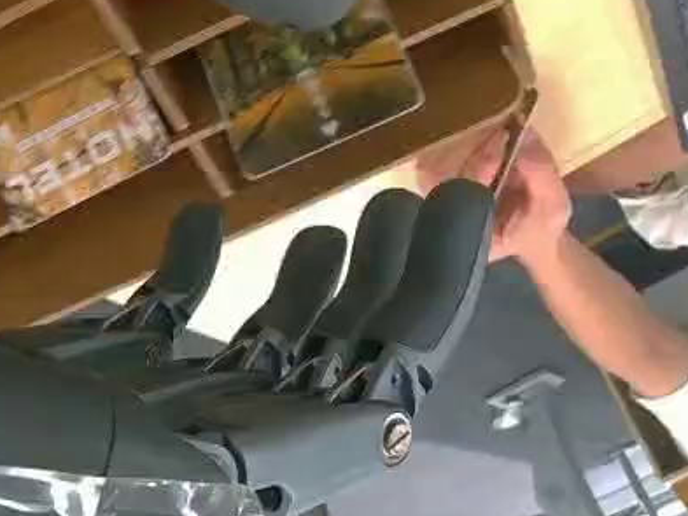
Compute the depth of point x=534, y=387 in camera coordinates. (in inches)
Maybe 136.1 in.
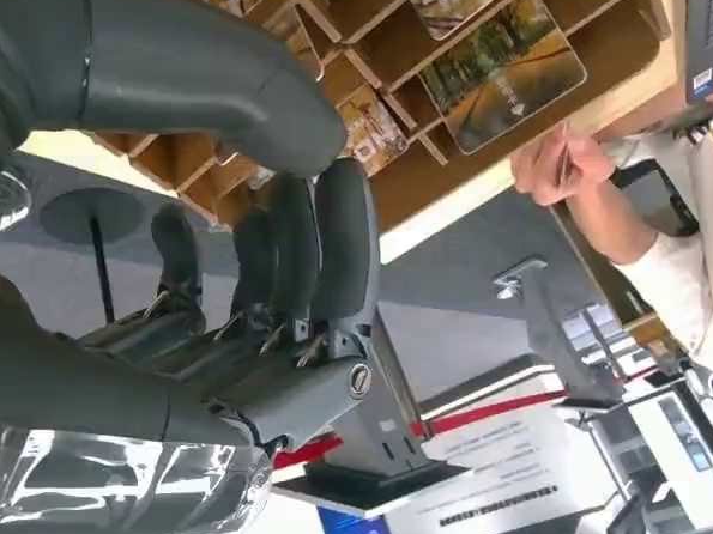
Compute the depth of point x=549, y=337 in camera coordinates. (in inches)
Maybe 133.4 in.
